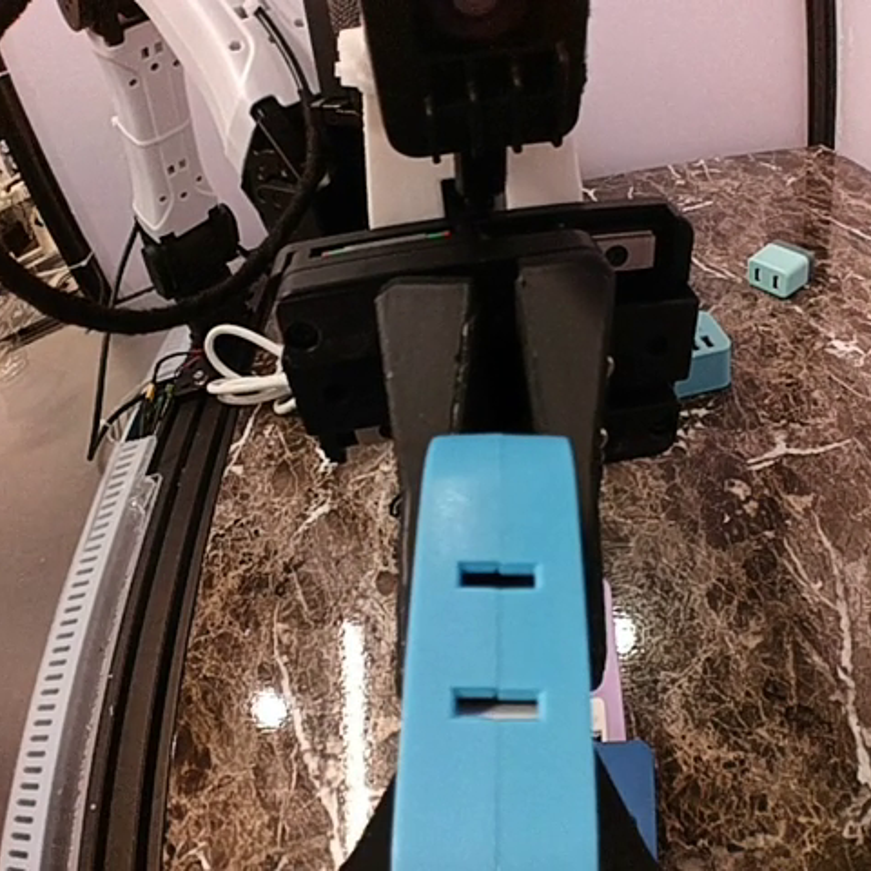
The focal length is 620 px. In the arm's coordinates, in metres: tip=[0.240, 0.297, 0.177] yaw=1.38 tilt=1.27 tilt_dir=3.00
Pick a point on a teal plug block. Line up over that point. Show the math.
Teal plug block: at (781, 271)
Where the gripper would land: (502, 752)
Gap right in the picture ≈ 0.195 m
Gap up in the picture ≈ 0.376 m
Picture right, in the arm's axes = (cos(yaw), sin(yaw)) = (cos(1.38), sin(1.38)) = (0.190, 0.982)
Picture up, in the arm's axes = (-sin(yaw), cos(yaw)) = (-0.982, 0.190)
Move = gap right × picture right + gap up × picture up = 0.195 × (0.190, 0.982) + 0.376 × (-0.982, 0.190) = (-0.332, 0.263) m
New position = tip + move = (0.240, 0.297) + (-0.332, 0.263) = (-0.092, 0.560) m
Distance to move = √((-0.332)² + 0.263²) = 0.424 m
Lined up before the move (within 0.02 m)? 0.424 ≥ 0.02, so no
